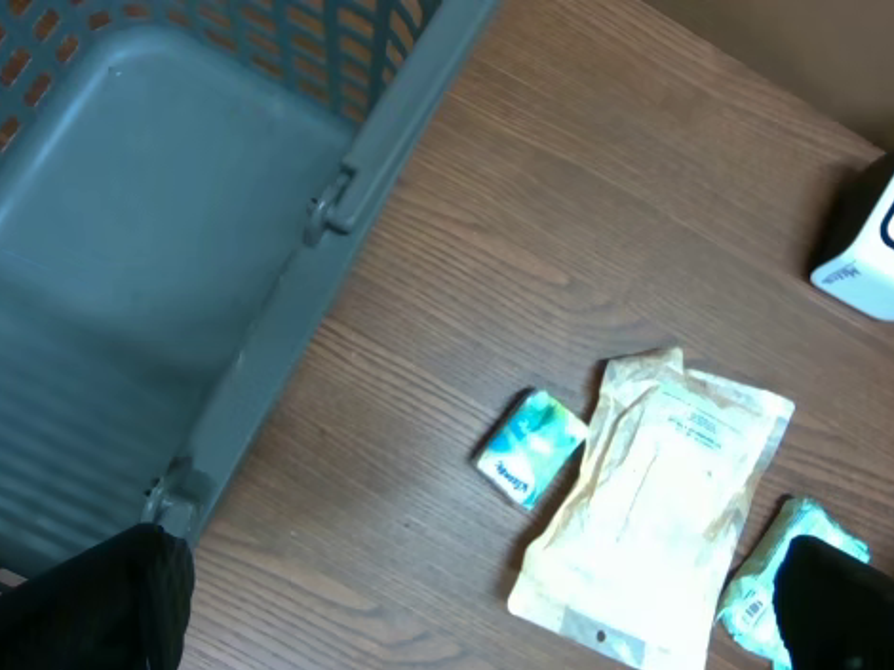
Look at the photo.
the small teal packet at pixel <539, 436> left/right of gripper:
Right
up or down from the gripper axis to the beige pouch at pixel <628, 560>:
Down
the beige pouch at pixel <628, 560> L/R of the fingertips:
Right
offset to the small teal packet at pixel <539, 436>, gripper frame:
4.5 cm right, 18.0 cm down, 29.6 cm forward
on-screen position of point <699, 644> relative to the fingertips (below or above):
Below
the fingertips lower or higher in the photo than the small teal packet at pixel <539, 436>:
Lower
